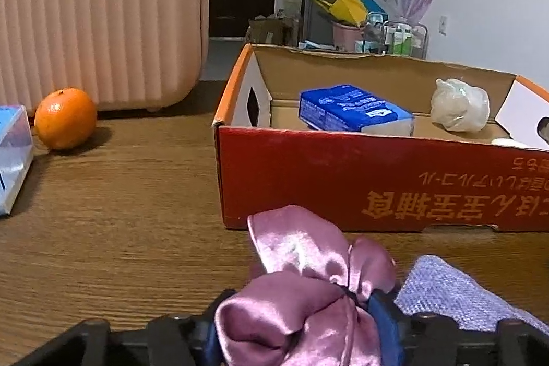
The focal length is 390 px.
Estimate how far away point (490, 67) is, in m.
1.312
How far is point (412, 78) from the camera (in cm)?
42.2
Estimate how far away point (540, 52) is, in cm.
100.7
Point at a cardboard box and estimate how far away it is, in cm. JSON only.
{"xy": [432, 177], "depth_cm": 22.9}
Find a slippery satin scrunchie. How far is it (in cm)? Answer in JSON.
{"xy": [296, 340], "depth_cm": 11.5}
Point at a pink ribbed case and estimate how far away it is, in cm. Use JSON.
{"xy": [59, 5], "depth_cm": 30.1}
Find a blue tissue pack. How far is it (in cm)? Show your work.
Pixel: (346, 106)
Edge pixels: (299, 105), (410, 113)
Apparent span = √((410 − 299)² + (113 − 105)²) = 111 px
Physical span ≈ 8.6 cm
Distance = focal length × physical span / apparent span = 390 × 8.6 / 111 = 30.2 cm
